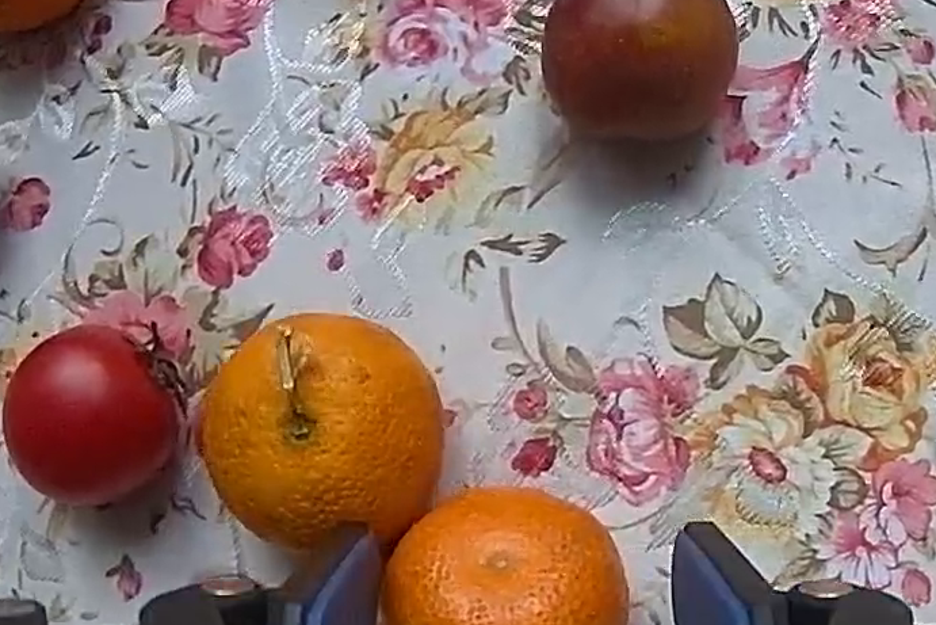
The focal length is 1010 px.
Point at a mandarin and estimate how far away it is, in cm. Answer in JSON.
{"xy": [324, 414], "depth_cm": 15.7}
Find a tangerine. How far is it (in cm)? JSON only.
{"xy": [504, 597], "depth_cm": 14.9}
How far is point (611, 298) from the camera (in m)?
0.188
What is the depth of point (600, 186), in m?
0.192
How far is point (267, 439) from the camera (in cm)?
15.7
